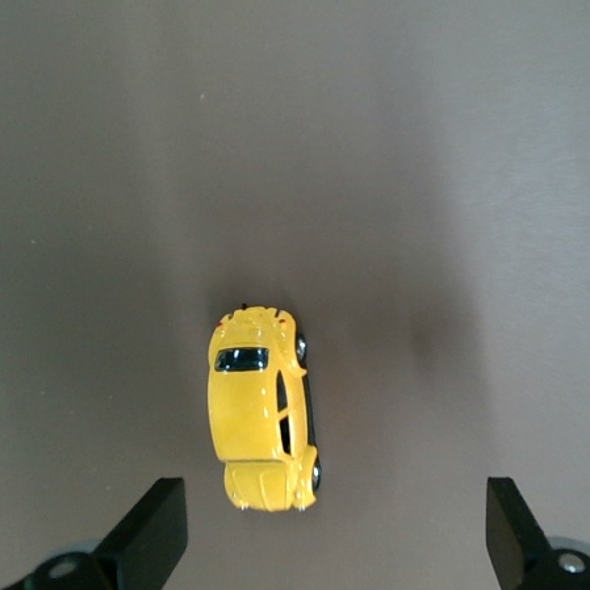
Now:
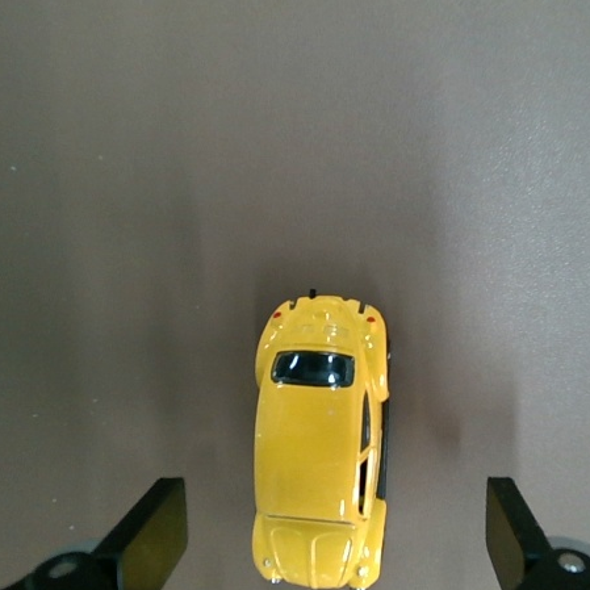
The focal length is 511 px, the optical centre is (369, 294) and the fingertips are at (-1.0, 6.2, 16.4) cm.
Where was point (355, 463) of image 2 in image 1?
[275, 420]
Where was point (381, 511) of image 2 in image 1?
[311, 453]
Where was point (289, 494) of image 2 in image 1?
[236, 445]
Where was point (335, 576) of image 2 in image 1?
[281, 500]
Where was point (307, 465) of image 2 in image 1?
[244, 424]
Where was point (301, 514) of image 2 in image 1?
[247, 457]
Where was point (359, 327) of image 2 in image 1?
[273, 327]
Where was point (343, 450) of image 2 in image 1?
[266, 412]
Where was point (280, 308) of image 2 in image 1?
[222, 319]
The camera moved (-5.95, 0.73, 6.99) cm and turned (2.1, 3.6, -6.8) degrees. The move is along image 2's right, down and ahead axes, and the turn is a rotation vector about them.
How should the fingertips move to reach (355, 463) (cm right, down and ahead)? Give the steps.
In image 1: (275, 420)
Lens distortion: small
With the camera's turn undone = (275, 420) rotated by (-2.1, -3.6, 6.8) degrees = (225, 428)
Disparity in x = 225 − 355 = -130 px
Pixels from centre = 225 − 369 = -144 px
Depth = (focal length × move right − pixels from centre × move ahead) / disparity = (511 × (-5.95) − (-144) × 6.99) / (-130) = (-3040.45 − (-1006.56)) / (-130) = -2033.89 / (-130) = 15.6 cm
Right of the camera = (x − centre x) × depth / focal length = (355 − 369) × 15.6 / 511 = -0.4 cm
Down from the camera = (y − centre y) × depth / focal length = (463 − 294) × 15.6 / 511 = 5.2 cm
From the fingertips = (right, down, depth) − fingertips = (-0.4, 5.2, 15.6) − (-1.0, 6.2, 16.4) = (0.6, -1.0, -0.8) cm
Is that point where the fingertips would close? maybe
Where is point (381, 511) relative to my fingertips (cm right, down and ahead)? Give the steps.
In image 1: (311, 453)
Lens distortion: small
With the camera's turn undone = (311, 453) rotated by (-2.1, -3.6, 6.8) degrees = (257, 465)
Disparity in x = 257 − 381 = -124 px
Pixels from centre = 257 − 369 = -112 px
Depth = (focal length × move right − pixels from centre × move ahead) / disparity = (511 × (-5.95) − (-112) × 6.99) / (-124) = (-3040.45 − (-782.88)) / (-124) = -2257.57 / (-124) = 18.2 cm
Right of the camera = (x − centre x) × depth / focal length = (381 − 369) × 18.2 / 511 = 0.4 cm
Down from the camera = (y − centre y) × depth / focal length = (511 − 294) × 18.2 / 511 = 7.7 cm
From the fingertips = (right, down, depth) − fingertips = (0.4, 7.7, 18.2) − (-1.0, 6.2, 16.4) = (1.4, 1.5, 1.8) cm
Is that point where the fingertips would close? no
